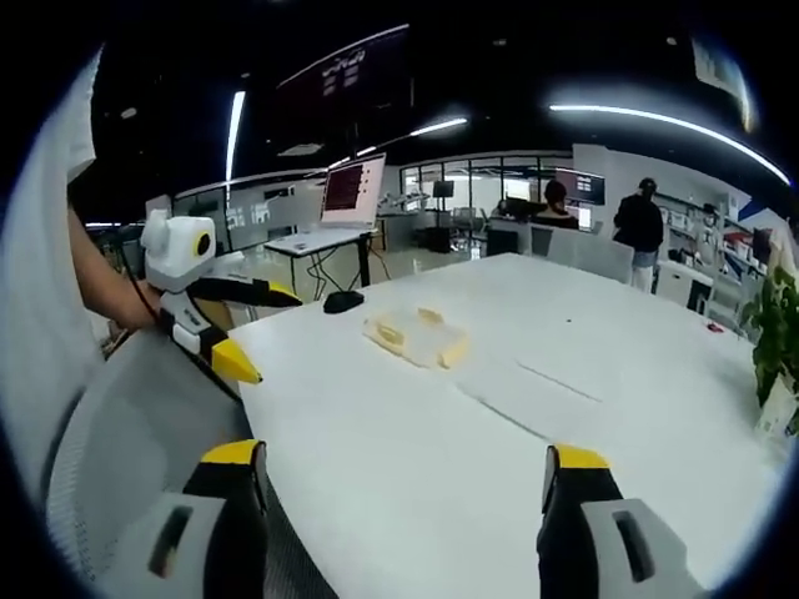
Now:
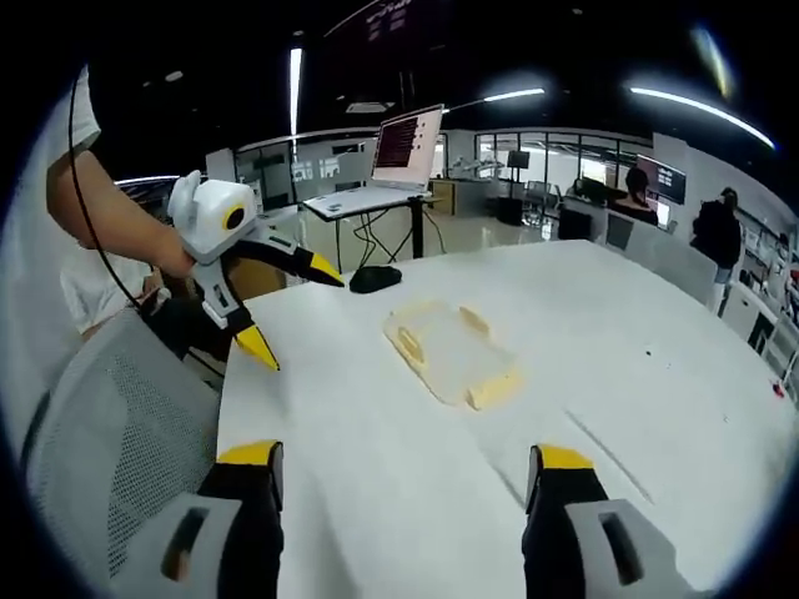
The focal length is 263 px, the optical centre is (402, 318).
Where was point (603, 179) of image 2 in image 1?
[526, 195]
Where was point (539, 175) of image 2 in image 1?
[464, 201]
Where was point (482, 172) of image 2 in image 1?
[409, 206]
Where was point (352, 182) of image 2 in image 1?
[284, 227]
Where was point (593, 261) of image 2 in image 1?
[523, 267]
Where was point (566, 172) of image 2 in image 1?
[489, 195]
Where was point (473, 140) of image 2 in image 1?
[398, 175]
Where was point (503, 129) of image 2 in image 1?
[427, 160]
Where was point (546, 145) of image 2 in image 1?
[469, 171]
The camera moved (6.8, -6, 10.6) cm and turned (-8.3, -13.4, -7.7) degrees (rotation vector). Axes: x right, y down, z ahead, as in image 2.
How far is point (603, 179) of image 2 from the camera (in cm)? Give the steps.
Same point in image 1: (526, 195)
Lens distortion: too large to triangulate
Estimated depth ≈ 330.3 cm
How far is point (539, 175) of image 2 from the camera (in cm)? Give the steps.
Same point in image 1: (464, 201)
Lens distortion: too large to triangulate
Estimated depth ≈ 431.0 cm
